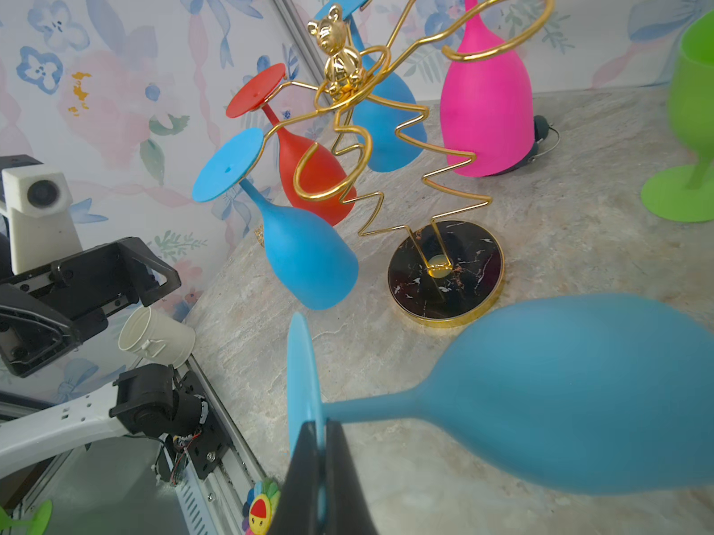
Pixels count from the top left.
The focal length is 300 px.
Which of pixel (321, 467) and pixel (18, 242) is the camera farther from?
Pixel (18, 242).
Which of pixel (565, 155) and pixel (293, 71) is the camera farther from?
Pixel (293, 71).
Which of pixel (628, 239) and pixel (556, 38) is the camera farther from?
Pixel (556, 38).
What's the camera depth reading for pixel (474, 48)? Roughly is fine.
26 centimeters.
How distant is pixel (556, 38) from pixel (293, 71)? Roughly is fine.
57 centimeters.
